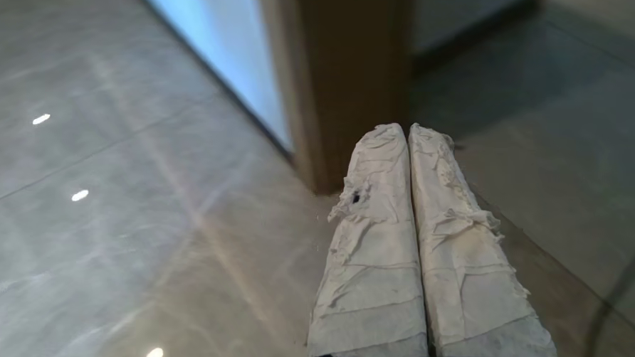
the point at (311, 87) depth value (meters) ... 0.73
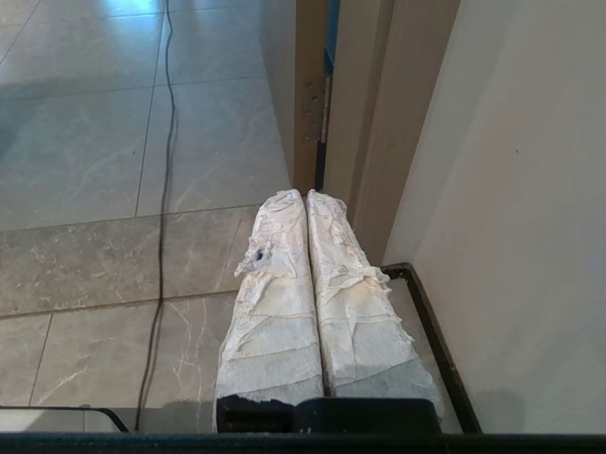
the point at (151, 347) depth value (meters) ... 0.78
